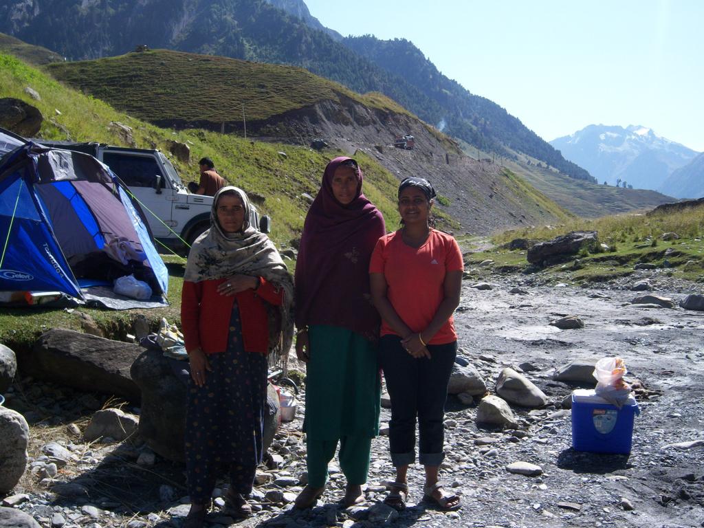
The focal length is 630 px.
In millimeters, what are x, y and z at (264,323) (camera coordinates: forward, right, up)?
(3500, -484, -328)

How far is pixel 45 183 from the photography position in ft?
22.2

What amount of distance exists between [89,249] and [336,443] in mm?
5247

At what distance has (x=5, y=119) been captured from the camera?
13.0 m

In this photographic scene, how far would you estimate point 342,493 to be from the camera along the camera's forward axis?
3865 mm

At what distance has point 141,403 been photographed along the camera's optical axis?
170 inches

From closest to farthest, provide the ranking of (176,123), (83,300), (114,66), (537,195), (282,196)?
(83,300), (282,196), (176,123), (114,66), (537,195)

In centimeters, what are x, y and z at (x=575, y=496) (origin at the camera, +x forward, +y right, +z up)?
(369, 130, -135)

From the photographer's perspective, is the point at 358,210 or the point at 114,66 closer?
the point at 358,210

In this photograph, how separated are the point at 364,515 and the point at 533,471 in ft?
4.26

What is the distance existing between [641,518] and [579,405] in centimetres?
106

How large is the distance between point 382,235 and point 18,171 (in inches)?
175

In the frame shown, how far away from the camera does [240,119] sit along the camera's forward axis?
4509 cm

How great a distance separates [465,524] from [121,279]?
16.2ft

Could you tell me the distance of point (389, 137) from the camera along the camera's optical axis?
57.5m

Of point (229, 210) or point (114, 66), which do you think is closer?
point (229, 210)

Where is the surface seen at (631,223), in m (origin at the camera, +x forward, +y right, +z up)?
(20.39, 8.99, 1.29)

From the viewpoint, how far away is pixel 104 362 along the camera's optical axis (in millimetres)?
5098

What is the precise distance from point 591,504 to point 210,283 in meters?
2.45

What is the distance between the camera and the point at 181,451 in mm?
4145

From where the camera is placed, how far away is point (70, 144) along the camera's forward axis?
10.3 m

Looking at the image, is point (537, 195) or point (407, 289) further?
point (537, 195)

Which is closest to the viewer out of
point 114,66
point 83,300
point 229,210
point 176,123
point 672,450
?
point 229,210
